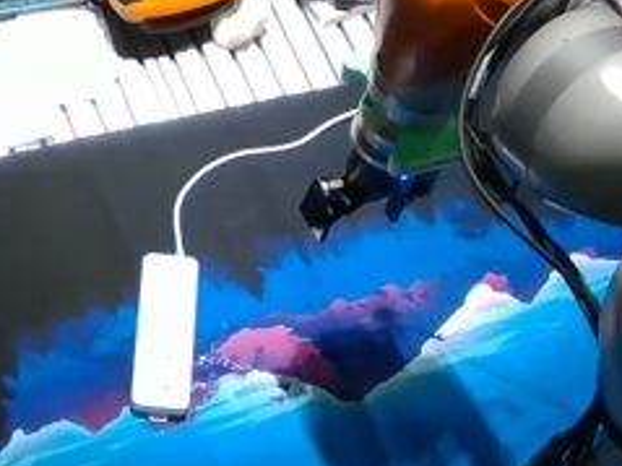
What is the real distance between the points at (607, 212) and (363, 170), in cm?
38.4
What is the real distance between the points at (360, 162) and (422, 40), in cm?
22.7
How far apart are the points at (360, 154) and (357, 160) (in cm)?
0.9
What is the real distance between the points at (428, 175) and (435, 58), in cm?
27.7
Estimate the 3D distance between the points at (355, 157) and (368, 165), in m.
0.022
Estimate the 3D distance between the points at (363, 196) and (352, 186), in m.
0.022
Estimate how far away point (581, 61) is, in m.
0.848
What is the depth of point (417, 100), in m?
1.075
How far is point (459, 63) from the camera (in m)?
1.013
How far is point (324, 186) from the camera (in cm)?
123.7
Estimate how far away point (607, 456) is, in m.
0.882
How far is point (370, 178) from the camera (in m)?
1.212
